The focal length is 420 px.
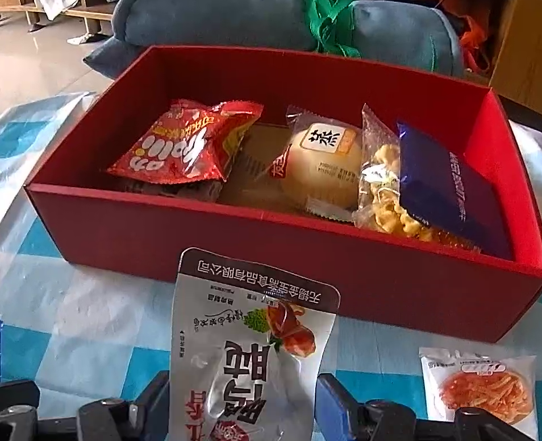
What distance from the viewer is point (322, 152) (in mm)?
256

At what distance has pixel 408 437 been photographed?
74 mm

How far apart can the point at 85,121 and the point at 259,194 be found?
0.417ft

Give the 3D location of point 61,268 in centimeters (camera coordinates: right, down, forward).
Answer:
(-13.6, 2.8, 25.0)

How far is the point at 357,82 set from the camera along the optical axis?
0.311 metres

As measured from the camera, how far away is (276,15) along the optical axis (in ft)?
1.263

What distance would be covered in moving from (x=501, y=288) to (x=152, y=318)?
7.32 inches

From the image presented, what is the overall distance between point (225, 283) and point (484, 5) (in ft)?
3.113

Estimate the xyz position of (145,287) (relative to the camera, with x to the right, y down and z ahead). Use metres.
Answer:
(-0.075, 0.038, 0.242)

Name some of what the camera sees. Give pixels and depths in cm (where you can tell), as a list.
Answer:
- red box (296,264)
- bun (322,167): 25.3 cm
- red bag (186,147): 26.3 cm
- rolled blue cushion (240,13): 37.1 cm
- silver-white snack pouch (251,372): 13.1 cm
- dark blue packet (450,190): 21.4 cm

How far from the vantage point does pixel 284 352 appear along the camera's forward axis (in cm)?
13.7

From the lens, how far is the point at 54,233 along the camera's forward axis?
0.231 metres

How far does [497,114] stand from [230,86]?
20.7 cm

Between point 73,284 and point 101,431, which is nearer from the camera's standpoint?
point 101,431

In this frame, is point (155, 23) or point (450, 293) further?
point (155, 23)

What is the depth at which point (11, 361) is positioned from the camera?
0.206 meters

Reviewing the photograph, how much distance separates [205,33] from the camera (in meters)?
0.360

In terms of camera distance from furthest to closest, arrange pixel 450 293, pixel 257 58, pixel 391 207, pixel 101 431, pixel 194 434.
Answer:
pixel 257 58 → pixel 391 207 → pixel 450 293 → pixel 194 434 → pixel 101 431
